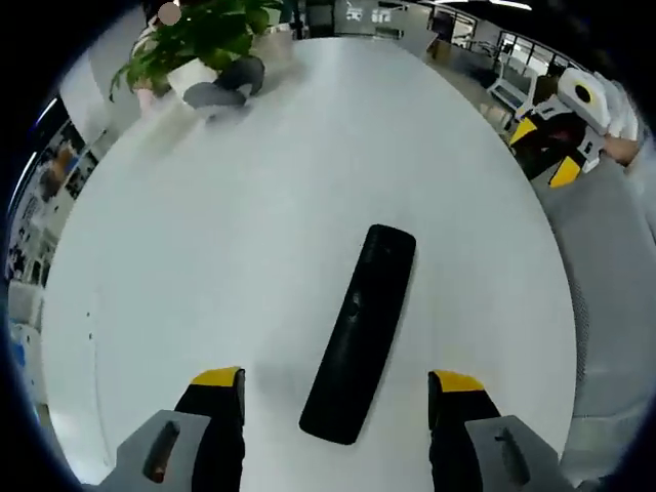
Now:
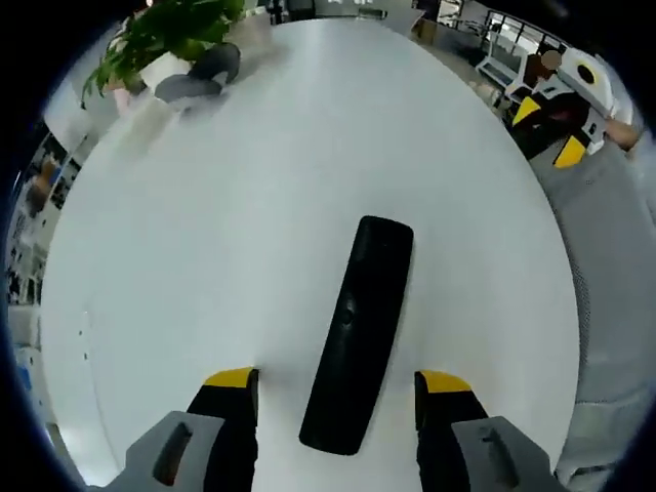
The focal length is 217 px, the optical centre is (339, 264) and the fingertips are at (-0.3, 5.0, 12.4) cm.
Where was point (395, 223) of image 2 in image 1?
[400, 232]
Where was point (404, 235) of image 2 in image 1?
[407, 243]
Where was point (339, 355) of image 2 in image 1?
[343, 348]
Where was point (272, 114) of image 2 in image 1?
[292, 128]
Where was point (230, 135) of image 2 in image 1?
[252, 145]
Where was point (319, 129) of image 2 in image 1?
[334, 145]
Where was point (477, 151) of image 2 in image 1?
[480, 171]
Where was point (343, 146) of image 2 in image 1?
[355, 161]
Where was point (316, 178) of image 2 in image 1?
[329, 189]
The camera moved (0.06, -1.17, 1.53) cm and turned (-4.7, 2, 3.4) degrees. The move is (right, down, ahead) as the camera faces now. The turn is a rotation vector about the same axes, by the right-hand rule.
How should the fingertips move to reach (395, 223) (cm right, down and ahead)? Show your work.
Same point in image 1: (400, 232)
Lens distortion: too large to triangulate
Depth ≈ 13.3 cm
Right of the camera = (x - centre x) * depth / focal length = (395 - 339) * 13.3 / 217 = 3.4 cm
Down from the camera = (y - centre y) * depth / focal length = (223 - 264) * 13.3 / 217 = -2.5 cm
Offset = (right, down, depth) - fingertips = (3.4, -2.5, 13.3) - (-0.3, 5.0, 12.4) = (3.7, -7.5, 0.9) cm
Is that point where the fingertips would close? no
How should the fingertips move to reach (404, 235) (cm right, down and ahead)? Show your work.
Same point in image 1: (407, 243)
Lens distortion: small
Without the rotation = (407, 243) rotated by (4.7, -2, -3.4) degrees = (398, 221)
Shift in y = 221 - 235 = -14 px
Pixels from centre = 221 - 264 = -43 px
Depth = (focal length * move down - pixels from centre * move ahead) / shift = (217 * (-1.17) - (-43) * 1.53) / (-14) = (-253.89 - (-65.79)) / (-14) = -188.1 / (-14) = 13.4 cm
Right of the camera = (x - centre x) * depth / focal length = (404 - 339) * 13.4 / 217 = 4.0 cm
Down from the camera = (y - centre y) * depth / focal length = (235 - 264) * 13.4 / 217 = -1.8 cm
Offset = (right, down, depth) - fingertips = (4.0, -1.8, 13.4) - (-0.3, 5.0, 12.4) = (4.3, -6.8, 1.0) cm
Is that point where the fingertips would close? no
